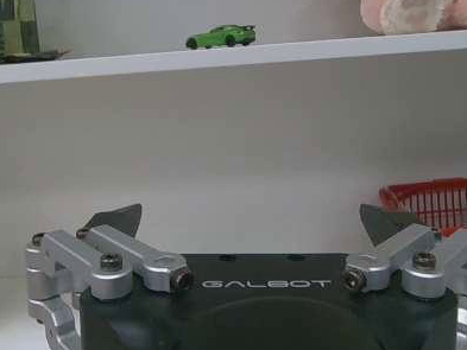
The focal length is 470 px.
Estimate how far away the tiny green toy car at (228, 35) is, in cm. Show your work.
True size ≈ 7.6 cm
Endpoints: (189, 38), (255, 34)
Apparent size = sqrt((255 - 189)^2 + (38 - 34)^2) = 66 px
Distance = focal length * true size / apparent size = 470 * 7.6 / 66 = 54.1 cm
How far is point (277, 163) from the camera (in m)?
0.726
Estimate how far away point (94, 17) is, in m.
0.699
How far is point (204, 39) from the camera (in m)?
0.522
